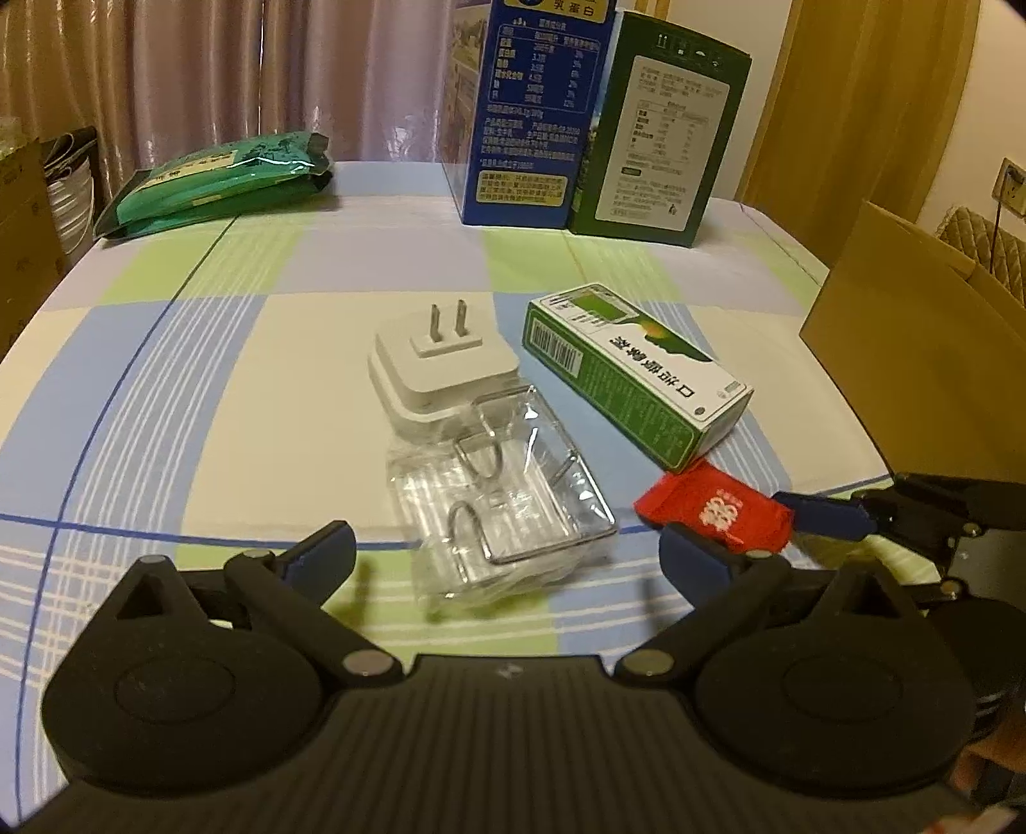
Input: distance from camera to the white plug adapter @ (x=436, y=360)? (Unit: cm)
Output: The white plug adapter @ (x=436, y=360) sits about 20.7 cm away.
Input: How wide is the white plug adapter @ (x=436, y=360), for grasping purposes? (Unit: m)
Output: About 0.063 m, judging by the image.
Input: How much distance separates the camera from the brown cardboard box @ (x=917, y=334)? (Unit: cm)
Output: About 21.6 cm from the camera.
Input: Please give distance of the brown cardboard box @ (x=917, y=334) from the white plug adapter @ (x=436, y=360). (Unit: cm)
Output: That's roughly 29.0 cm.
